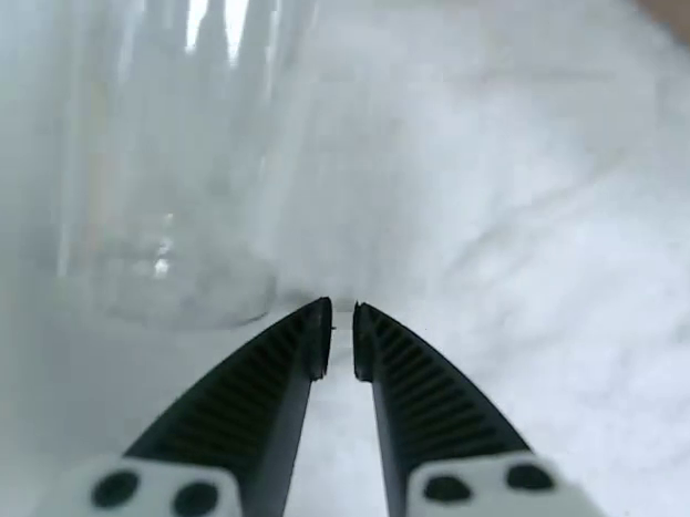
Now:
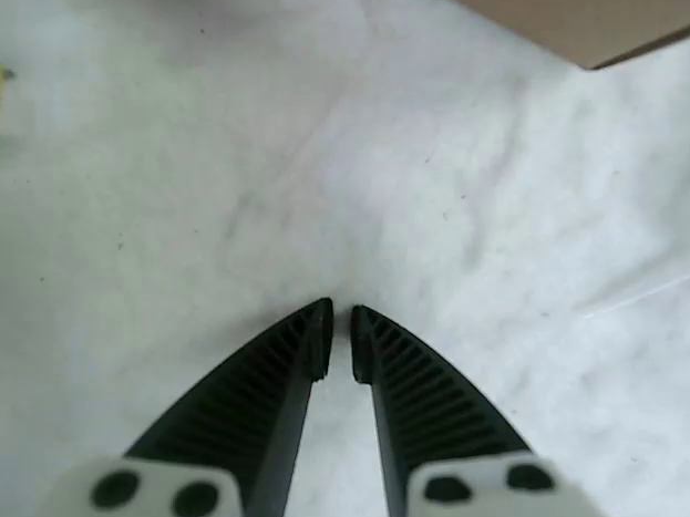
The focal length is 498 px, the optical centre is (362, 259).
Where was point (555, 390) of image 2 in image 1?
[689, 465]
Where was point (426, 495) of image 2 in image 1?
on the gripper
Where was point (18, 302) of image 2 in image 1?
[203, 289]
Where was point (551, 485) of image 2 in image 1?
on the gripper
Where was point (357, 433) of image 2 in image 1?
hidden
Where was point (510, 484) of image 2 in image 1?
on the gripper
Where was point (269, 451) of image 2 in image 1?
on the gripper
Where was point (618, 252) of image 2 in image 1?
out of view
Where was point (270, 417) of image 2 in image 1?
on the gripper
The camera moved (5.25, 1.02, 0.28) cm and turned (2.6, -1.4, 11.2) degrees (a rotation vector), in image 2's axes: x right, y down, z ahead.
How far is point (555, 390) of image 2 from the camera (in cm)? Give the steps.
In image 1: (689, 465)
Lens distortion: small
Without the rotation = (689, 465) rotated by (-2.6, 1.4, -11.2) degrees = (750, 424)
Shift in x = 750 - 555 = 195 px
Pixels from centre = 750 - 362 = 388 px
Depth = (focal length * move right - pixels from centre * move ahead) / shift = (498 * 5.25 - 388 * 0.28) / 195 = (2614.5 - 108.64) / 195 = 2505.86 / 195 = 12.9 cm
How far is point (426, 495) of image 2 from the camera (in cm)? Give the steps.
In image 1: it moves with the camera, so can't triangulate
Depth by eye ~ 7.4 cm
